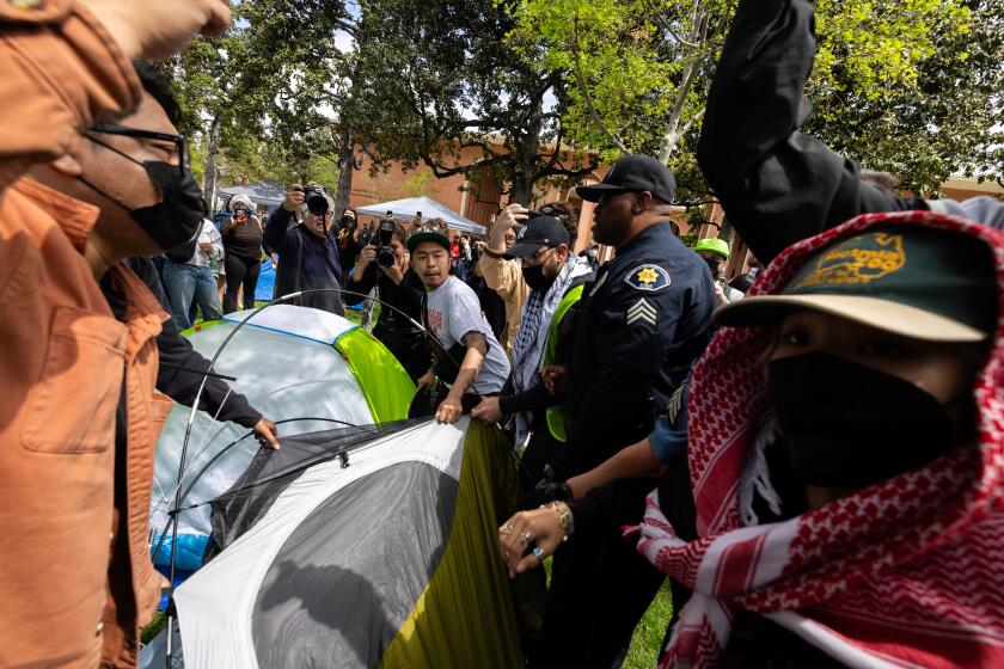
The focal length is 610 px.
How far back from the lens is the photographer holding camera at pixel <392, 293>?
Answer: About 2.70 m
